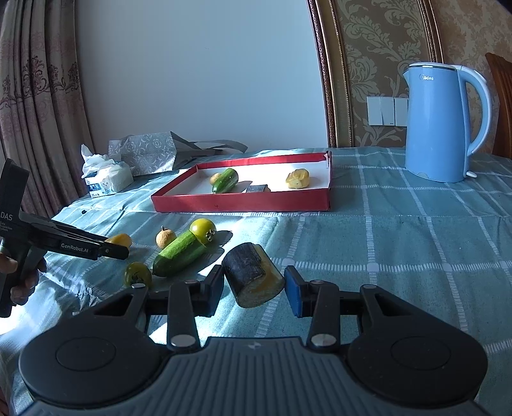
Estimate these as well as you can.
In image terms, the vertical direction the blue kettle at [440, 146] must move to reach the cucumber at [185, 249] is down.
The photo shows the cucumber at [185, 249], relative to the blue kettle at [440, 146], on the left.
